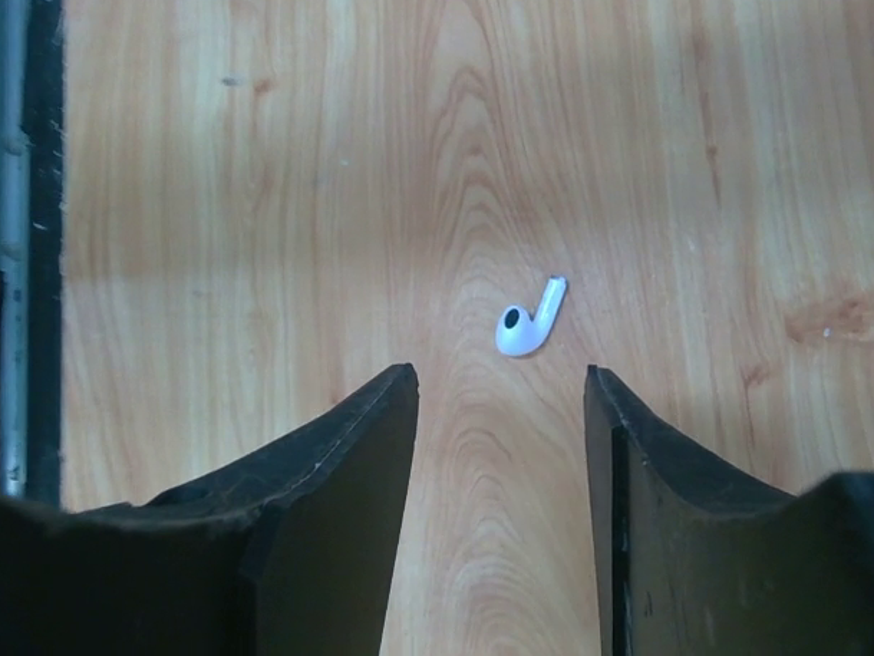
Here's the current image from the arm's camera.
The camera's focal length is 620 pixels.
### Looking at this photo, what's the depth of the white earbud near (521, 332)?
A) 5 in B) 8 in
B

